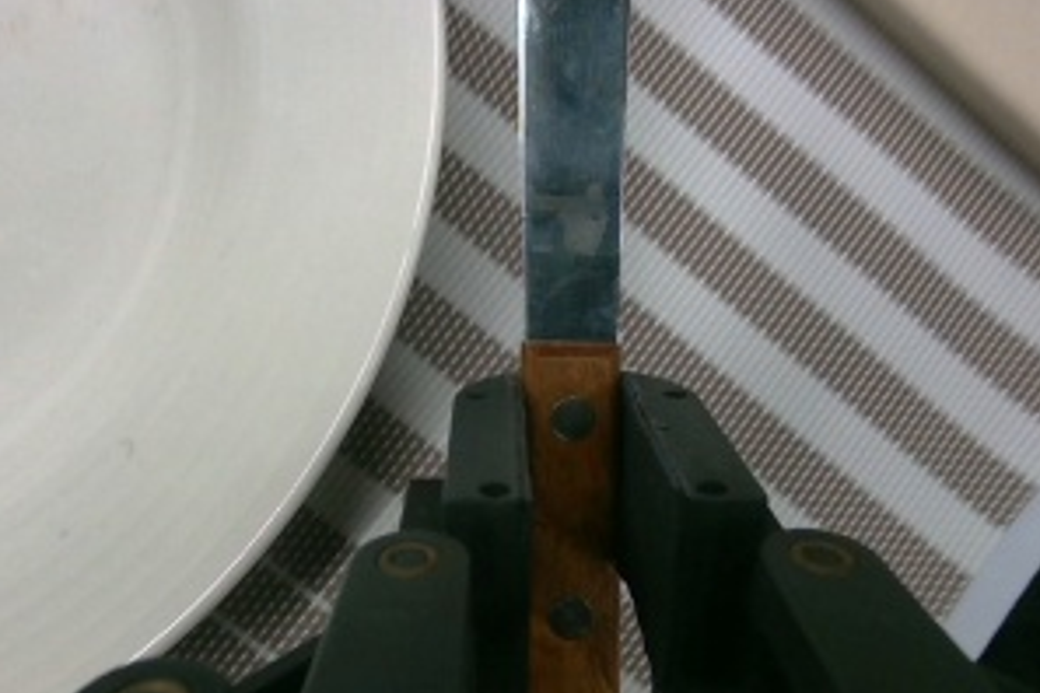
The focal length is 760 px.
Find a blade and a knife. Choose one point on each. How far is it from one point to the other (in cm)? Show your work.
Blade: pixel (572, 194), depth ≈ 9.0 cm
Knife: pixel (562, 383), depth ≈ 9.2 cm
Offset across the image ≈ 2.3 cm
Depth offset = 9.2 - 9.0 = 0.2 cm
Distance = sqrt(offset across the image^2 + depth offset^2) = sqrt(2.3^2 + 0.2^2) = 2.3 cm
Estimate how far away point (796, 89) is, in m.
0.153
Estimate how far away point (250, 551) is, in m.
0.108
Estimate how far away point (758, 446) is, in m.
0.151
